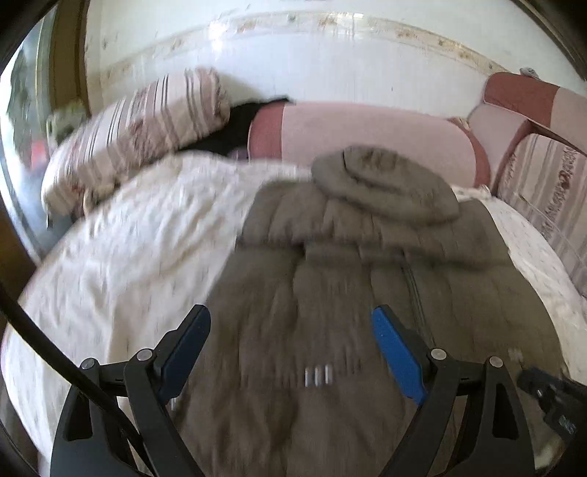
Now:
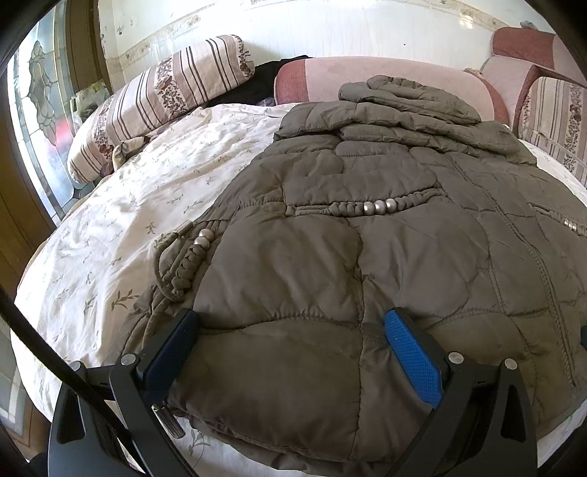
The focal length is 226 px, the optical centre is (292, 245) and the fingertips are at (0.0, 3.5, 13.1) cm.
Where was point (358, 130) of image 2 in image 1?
[321, 249]
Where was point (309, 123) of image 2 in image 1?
[272, 235]
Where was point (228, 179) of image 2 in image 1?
[191, 291]
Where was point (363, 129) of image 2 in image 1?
[327, 249]
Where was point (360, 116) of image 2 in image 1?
[325, 234]
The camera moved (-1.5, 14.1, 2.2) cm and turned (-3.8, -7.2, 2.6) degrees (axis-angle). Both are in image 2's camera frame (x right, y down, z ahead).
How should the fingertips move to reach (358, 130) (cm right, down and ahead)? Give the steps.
Match in image 1: (321, 249)
Lens distortion: too large to triangulate
Depth by eye ≈ 26.7 cm
Right of the camera ≈ 8.9 cm
Down from the camera ≈ -15.4 cm
Offset = (right, down, depth) − fingertips = (8.9, -15.4, 26.7) − (0.0, 3.5, 13.1) = (8.9, -18.9, 13.6) cm
Would closing now pinch that exact spot? no
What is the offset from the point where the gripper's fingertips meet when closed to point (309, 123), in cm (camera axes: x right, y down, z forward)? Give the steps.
Match in image 1: (272, 235)
Lens distortion: too large to triangulate
Depth by eye ≈ 29.1 cm
Right of the camera ≈ 2.5 cm
Down from the camera ≈ -17.6 cm
Offset = (right, down, depth) − fingertips = (2.5, -17.6, 29.1) − (0.0, 3.5, 13.1) = (2.5, -21.1, 16.0) cm
Would closing now pinch that exact spot? no
